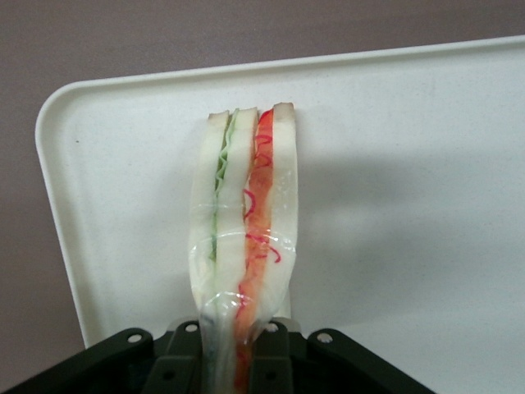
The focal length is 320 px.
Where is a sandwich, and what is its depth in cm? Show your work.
Position in the image: (244, 238)
Edge pixels: (188, 248), (295, 248)
Span in pixels = 295 − 188 = 107 px
True span ≈ 4.7 cm
Depth = focal length × true span / span in pixels = 320 × 4.7 / 107 = 14.1 cm
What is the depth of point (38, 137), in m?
0.187
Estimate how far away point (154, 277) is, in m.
0.213
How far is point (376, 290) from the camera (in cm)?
21.1
